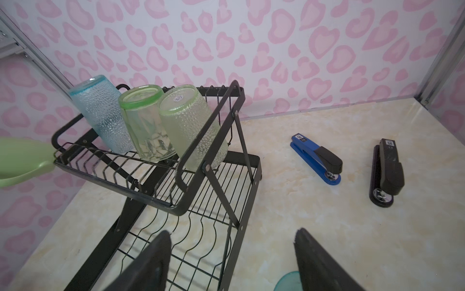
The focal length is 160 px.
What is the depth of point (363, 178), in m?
0.370
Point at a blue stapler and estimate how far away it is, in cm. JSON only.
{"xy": [320, 159], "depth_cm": 37.4}
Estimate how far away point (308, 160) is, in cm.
42.3
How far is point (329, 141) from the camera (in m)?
0.455
